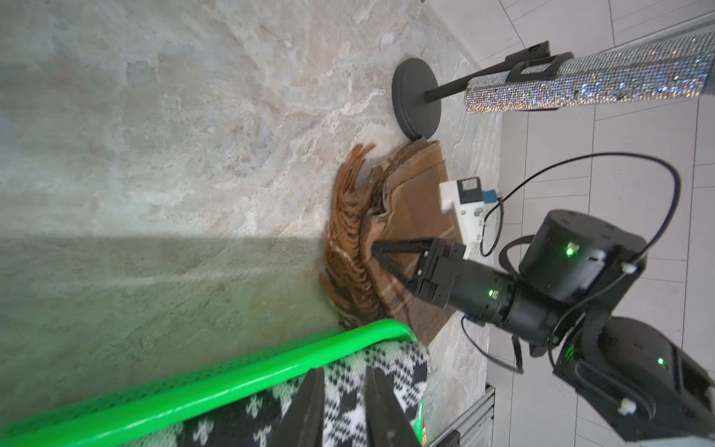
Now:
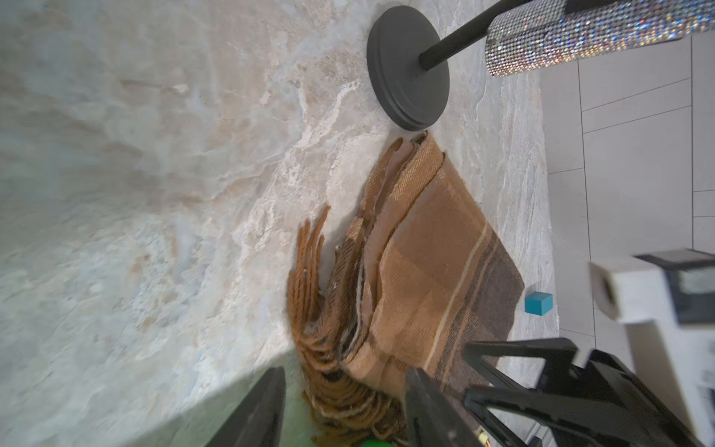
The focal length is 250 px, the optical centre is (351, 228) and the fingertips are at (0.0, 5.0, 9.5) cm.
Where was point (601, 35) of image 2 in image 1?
[521, 96]
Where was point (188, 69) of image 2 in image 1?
[294, 36]
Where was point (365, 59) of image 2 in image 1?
[391, 80]
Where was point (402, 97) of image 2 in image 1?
[409, 114]
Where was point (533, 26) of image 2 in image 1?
[490, 85]
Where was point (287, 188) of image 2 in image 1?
[328, 132]
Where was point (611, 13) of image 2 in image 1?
[525, 86]
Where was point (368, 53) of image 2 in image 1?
[394, 78]
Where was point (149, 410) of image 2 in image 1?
[213, 224]
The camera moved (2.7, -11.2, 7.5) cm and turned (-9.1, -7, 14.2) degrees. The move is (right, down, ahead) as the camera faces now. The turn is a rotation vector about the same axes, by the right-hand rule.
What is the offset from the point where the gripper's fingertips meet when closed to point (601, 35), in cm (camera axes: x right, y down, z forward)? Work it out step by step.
In image 1: (521, 96)
Lens distortion: small, but non-square pixels can throw off triangulation
Estimated depth ≈ 14.9 cm
Right of the camera ≈ 14.9 cm
Down from the camera ≈ -10.8 cm
From the fingertips = (right, down, depth) − fingertips = (14.9, -10.8, 14.9) − (0.0, 5.0, 9.5) = (14.9, -15.8, 5.4) cm
Between the fingers? no
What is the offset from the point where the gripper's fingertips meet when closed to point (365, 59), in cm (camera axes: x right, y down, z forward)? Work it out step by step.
In image 1: (391, 80)
Lens distortion: small, but non-square pixels can throw off triangulation
Estimated depth ≈ 23.9 cm
Right of the camera ≈ 1.4 cm
Down from the camera ≈ -15.1 cm
From the fingertips = (right, down, depth) − fingertips = (1.4, -15.1, 23.9) − (0.0, 5.0, 9.5) = (1.4, -20.1, 14.4) cm
Between the fingers? no
